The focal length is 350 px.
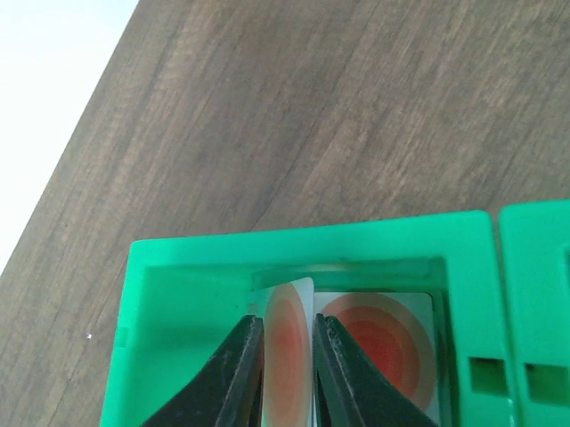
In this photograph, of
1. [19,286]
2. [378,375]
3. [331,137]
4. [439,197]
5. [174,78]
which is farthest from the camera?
[19,286]

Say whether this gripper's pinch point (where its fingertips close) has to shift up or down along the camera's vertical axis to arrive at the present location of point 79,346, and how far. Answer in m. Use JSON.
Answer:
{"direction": "down", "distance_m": 0.063}

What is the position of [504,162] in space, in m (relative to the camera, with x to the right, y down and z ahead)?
(0.095, -0.022, 0.148)

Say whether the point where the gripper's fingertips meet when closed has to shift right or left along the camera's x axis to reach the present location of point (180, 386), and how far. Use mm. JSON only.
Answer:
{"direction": "left", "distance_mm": 42}

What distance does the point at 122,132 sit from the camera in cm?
30.2

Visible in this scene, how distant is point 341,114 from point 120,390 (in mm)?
165

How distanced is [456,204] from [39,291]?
0.330 m

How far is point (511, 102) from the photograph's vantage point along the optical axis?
15.3 centimetres

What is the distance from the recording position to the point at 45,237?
316 millimetres

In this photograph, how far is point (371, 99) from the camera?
18.8 cm

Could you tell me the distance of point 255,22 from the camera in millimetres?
254

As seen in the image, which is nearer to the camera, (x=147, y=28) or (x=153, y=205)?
(x=153, y=205)

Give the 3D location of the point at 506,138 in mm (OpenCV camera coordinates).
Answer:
(98, -33, 151)

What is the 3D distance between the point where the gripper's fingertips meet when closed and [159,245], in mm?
59

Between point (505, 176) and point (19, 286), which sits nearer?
point (505, 176)

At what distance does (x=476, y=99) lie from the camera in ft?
0.528

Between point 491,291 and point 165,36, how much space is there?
1.092 feet

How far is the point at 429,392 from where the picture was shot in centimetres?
12.6

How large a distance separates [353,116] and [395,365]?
4.96 inches

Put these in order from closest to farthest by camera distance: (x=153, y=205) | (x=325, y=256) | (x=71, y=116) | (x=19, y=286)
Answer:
(x=325, y=256)
(x=153, y=205)
(x=19, y=286)
(x=71, y=116)

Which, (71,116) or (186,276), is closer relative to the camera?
(186,276)

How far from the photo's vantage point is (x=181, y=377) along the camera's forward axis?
13.5 cm

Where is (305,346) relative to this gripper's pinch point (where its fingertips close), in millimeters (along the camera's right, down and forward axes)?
(5, 3, 2)

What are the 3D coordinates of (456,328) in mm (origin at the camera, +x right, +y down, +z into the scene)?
(36, 24, 72)

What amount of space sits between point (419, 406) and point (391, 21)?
193 mm

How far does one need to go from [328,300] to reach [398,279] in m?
0.038

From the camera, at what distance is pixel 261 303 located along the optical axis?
16.3 cm
